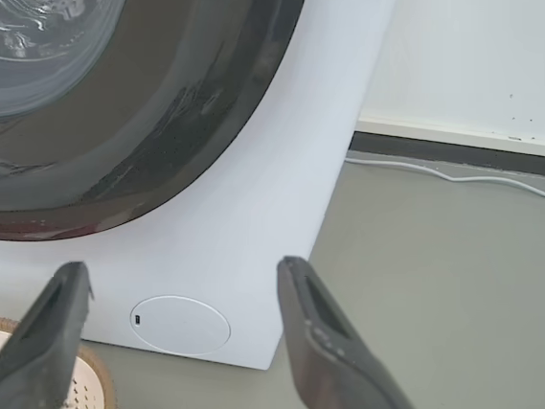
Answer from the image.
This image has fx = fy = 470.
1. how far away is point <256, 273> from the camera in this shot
43.9 cm
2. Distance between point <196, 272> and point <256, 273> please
5.5 cm
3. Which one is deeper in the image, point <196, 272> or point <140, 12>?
point <196, 272>
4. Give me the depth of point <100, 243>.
41.3 cm
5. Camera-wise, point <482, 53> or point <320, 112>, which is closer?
point <320, 112>
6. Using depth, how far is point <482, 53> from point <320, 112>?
58.3 cm
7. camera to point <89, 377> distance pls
38.1 cm
